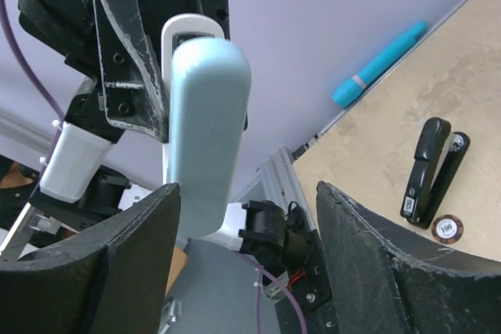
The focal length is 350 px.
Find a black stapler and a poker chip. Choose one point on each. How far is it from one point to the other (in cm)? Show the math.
Black stapler: pixel (441, 149), depth ≈ 47.6 cm
Poker chip: pixel (446, 227), depth ≈ 45.7 cm
Offset across the image ≈ 10.4 cm
Depth offset = 47.6 - 45.7 = 1.9 cm
Distance = sqrt(offset across the image^2 + depth offset^2) = sqrt(10.4^2 + 1.9^2) = 10.6 cm
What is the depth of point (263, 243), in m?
0.528
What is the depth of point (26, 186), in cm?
151.2
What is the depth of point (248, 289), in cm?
68.3
